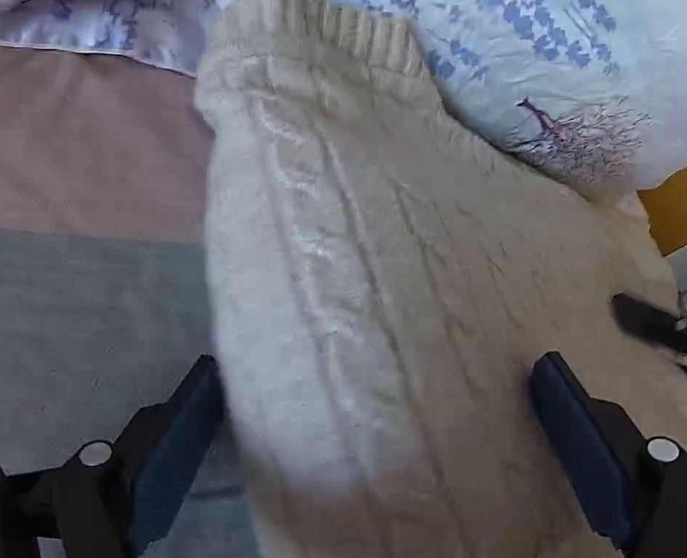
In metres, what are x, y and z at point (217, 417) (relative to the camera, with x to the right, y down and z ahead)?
(-0.031, 0.034, 0.102)

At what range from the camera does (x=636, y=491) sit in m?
0.063

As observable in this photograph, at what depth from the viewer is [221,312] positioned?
10.6 centimetres

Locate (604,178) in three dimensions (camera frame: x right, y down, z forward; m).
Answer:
(0.195, -0.073, 0.289)

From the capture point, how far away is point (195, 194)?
0.427 feet

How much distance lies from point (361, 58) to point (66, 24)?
0.377 ft

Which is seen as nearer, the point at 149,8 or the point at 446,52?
the point at 149,8

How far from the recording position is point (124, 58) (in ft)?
0.425

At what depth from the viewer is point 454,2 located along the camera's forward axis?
0.506 feet

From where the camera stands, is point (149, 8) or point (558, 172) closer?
point (149, 8)

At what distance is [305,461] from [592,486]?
6.0 cm

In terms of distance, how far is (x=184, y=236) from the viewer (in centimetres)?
12.3

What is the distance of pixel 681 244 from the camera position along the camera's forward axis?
1242mm

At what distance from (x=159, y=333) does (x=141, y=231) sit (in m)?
0.029

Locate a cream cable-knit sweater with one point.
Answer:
[385,280]

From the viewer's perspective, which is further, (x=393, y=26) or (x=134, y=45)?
(x=393, y=26)

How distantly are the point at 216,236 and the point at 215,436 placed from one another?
0.166 feet

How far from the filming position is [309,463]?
0.087 meters
